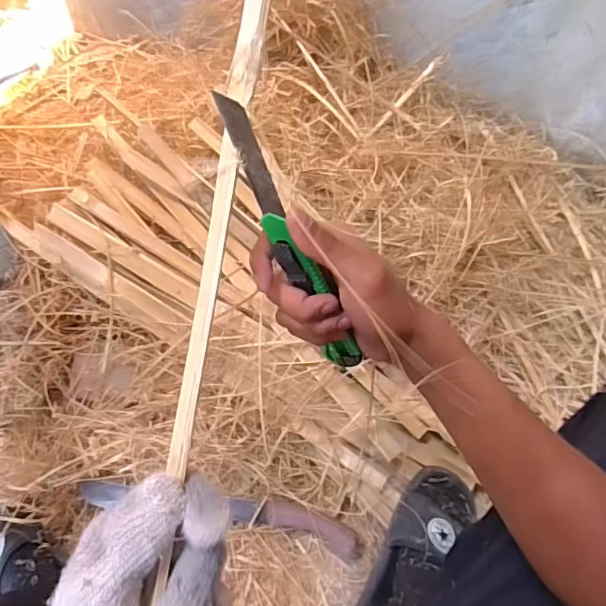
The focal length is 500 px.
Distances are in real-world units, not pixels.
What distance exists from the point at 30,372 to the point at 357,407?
0.535m

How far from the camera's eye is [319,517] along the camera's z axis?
708mm

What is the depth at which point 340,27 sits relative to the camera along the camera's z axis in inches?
37.29

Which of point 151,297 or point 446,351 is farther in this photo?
point 151,297

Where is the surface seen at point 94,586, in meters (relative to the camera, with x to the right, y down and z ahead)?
(-0.091, 0.122, 0.205)

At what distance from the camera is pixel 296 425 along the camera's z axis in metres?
0.735

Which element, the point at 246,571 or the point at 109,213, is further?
the point at 109,213

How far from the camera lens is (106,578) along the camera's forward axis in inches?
8.11

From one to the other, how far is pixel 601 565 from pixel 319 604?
0.497m

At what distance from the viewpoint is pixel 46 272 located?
82.6 centimetres

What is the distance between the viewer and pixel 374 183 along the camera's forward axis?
35.27 inches

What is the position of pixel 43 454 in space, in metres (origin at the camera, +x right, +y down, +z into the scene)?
(-0.400, 0.233, 0.722)

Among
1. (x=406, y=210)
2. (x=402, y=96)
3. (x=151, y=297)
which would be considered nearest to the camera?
(x=151, y=297)

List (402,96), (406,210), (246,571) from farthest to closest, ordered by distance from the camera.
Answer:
1. (402,96)
2. (406,210)
3. (246,571)

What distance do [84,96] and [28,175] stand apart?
29.7cm

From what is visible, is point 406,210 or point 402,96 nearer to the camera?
point 406,210

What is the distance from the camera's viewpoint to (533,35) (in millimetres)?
906

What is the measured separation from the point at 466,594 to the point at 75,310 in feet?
2.342

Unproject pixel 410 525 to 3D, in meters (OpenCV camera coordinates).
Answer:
(0.142, 0.307, 0.701)

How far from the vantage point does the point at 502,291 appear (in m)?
0.826

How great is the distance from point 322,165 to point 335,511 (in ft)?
1.846

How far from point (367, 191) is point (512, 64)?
1.207 ft

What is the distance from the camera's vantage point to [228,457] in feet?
2.386
